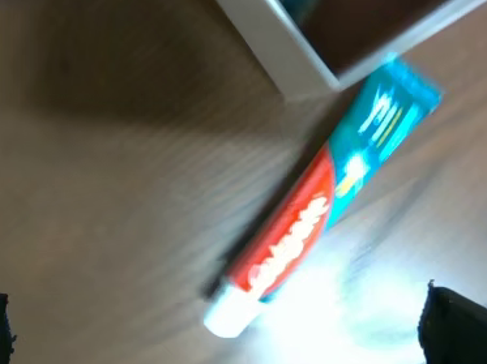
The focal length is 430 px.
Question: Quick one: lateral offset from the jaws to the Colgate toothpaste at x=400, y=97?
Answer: 0.084 m right, roughly.

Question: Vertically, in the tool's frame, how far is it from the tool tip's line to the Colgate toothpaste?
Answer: Move 0.017 m up.

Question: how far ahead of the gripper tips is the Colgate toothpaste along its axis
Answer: 0.107 m along the approach axis.

